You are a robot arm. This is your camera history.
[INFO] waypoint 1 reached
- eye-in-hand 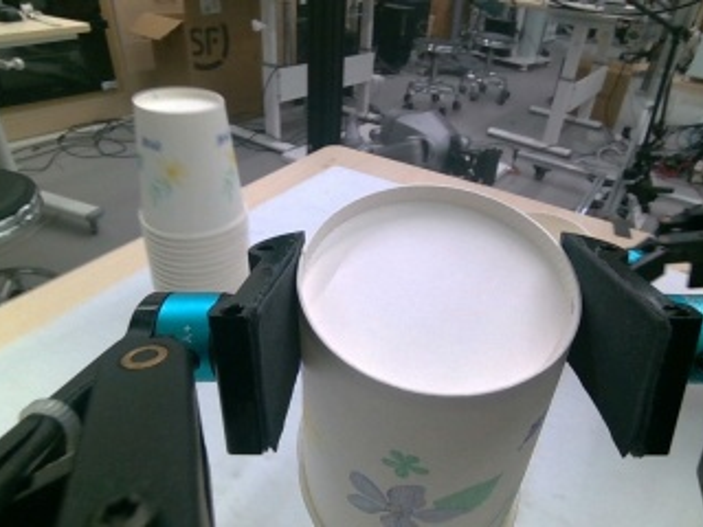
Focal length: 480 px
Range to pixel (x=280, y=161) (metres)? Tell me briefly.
About 2.25 m.
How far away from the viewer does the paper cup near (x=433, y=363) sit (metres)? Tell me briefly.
Depth: 0.08 m.
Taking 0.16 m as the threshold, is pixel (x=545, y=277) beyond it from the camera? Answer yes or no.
no
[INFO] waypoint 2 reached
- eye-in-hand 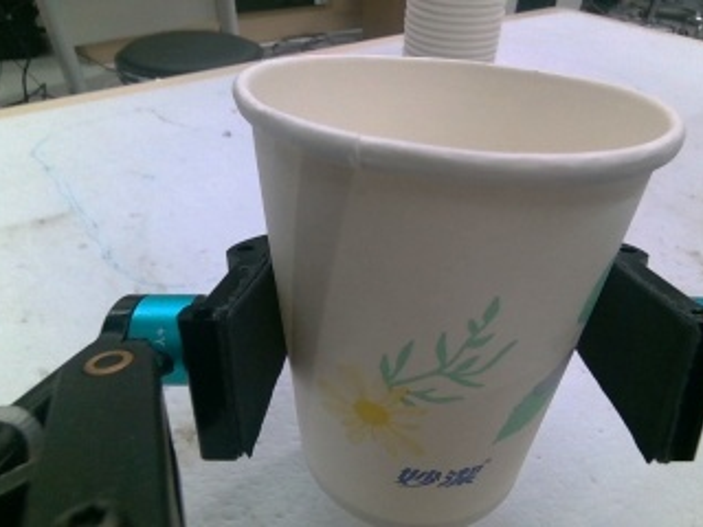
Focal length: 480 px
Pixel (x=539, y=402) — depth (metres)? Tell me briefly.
0.08 m or so.
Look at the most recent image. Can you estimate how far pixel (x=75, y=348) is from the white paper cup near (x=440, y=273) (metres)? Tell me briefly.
About 0.15 m apart.
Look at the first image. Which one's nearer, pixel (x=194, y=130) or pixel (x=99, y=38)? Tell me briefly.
Pixel (x=194, y=130), by the look of it.
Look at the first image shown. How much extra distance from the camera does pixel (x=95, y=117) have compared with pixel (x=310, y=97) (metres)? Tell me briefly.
1.09 m more distance.
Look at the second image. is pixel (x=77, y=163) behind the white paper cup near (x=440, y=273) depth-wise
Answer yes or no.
yes
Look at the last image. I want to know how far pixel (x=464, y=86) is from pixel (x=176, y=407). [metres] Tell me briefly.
Just about 0.12 m.
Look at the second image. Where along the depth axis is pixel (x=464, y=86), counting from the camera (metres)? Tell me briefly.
0.11 m.
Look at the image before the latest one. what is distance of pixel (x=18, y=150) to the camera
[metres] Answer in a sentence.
It's 2.23 m away.
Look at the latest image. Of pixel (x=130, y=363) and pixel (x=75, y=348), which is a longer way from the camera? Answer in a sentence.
Pixel (x=75, y=348) sits farther back.
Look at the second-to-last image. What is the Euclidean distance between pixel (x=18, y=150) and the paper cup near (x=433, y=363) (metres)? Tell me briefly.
About 2.66 m, straight-line.
